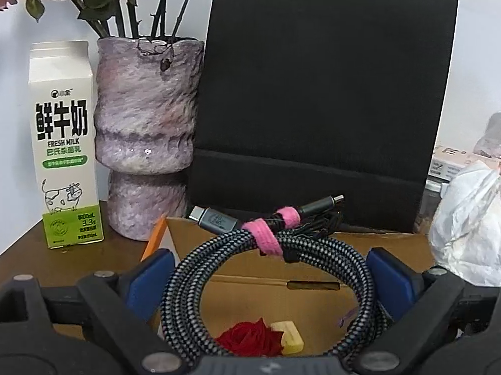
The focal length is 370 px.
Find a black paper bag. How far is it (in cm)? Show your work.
Pixel: (321, 88)
Edge pixels: (200, 81), (440, 115)
Size in pixels = √((440 - 200)² + (115 - 81)²) = 242 px
True size ≈ 24.9 cm
Distance = focal length × true size / size in pixels = 370 × 24.9 / 242 = 38.1 cm
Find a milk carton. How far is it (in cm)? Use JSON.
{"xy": [62, 77], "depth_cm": 33.5}
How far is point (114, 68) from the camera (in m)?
0.355
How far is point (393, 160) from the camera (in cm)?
37.7
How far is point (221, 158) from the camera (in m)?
0.391
